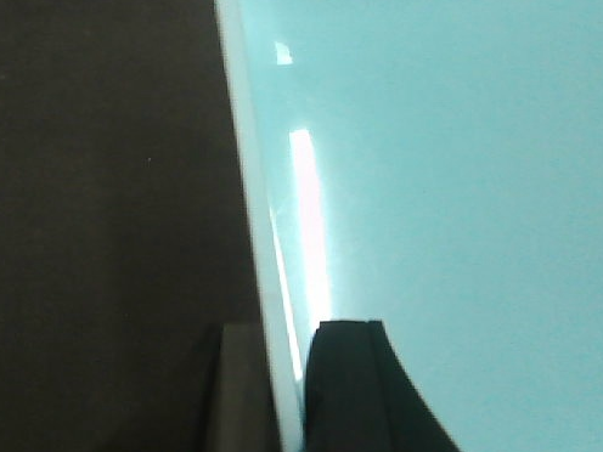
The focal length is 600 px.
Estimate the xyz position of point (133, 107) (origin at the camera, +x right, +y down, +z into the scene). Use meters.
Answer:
(-0.156, -0.110, 0.547)

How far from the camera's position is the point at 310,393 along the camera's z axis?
0.088m

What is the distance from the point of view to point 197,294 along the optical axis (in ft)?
1.554

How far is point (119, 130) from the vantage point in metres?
0.534

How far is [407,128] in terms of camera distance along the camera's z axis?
21.0 centimetres

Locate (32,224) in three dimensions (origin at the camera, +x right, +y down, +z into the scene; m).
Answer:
(-0.216, -0.002, 0.479)

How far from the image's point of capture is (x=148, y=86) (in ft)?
1.839

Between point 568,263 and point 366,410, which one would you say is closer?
point 366,410

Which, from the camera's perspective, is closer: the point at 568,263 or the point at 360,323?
the point at 360,323

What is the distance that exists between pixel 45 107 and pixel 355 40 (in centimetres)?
41.0

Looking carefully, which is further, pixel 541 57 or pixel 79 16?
pixel 79 16

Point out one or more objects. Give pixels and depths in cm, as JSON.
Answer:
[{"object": "pale aqua blue bin", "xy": [490, 204], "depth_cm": 21.0}]

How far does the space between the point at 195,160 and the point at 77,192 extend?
102 millimetres

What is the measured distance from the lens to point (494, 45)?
0.224m

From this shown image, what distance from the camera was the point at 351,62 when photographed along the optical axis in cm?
21.2

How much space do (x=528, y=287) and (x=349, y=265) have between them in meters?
0.062

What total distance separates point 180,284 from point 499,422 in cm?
32.2

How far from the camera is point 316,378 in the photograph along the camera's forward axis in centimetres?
9.0
